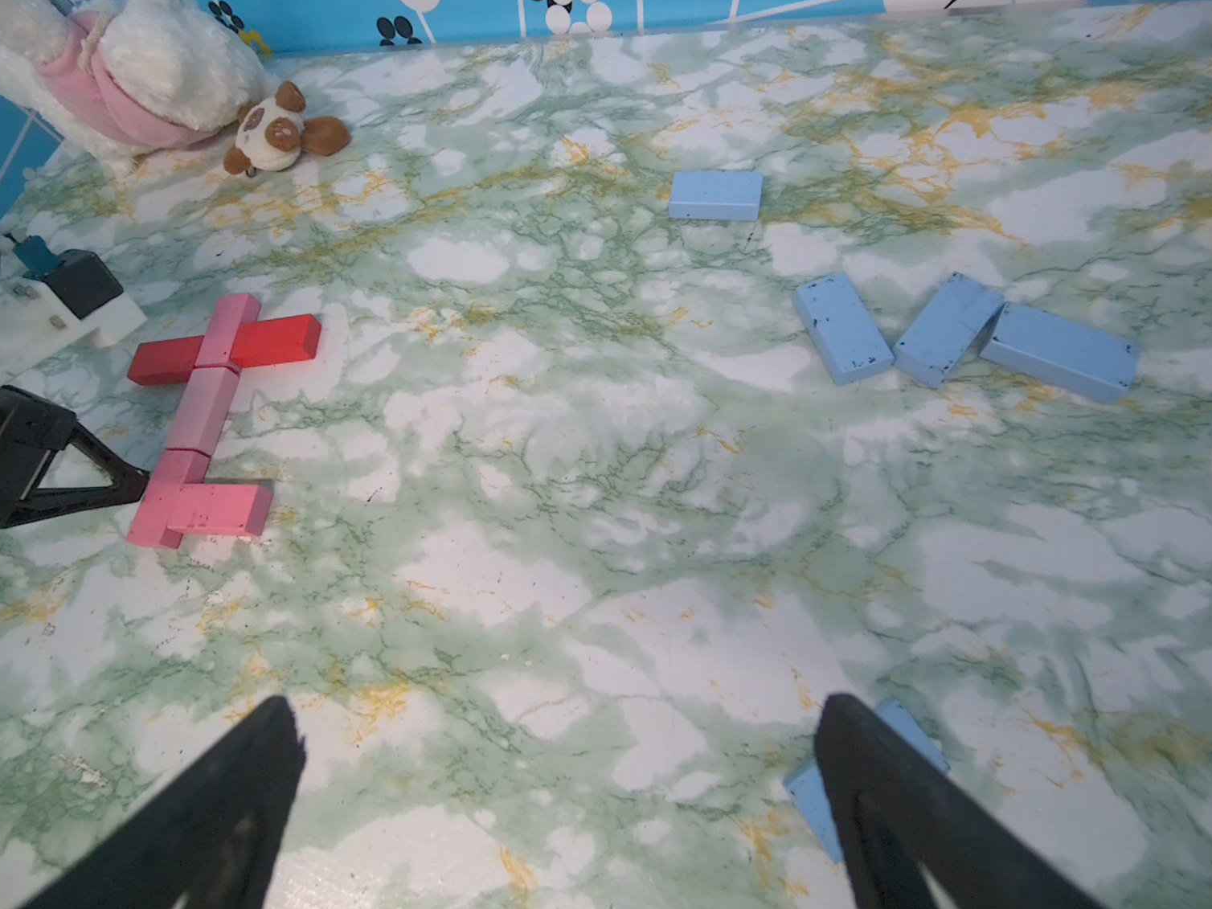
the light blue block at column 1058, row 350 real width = 3 centimeters
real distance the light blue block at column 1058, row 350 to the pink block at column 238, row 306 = 52 centimeters
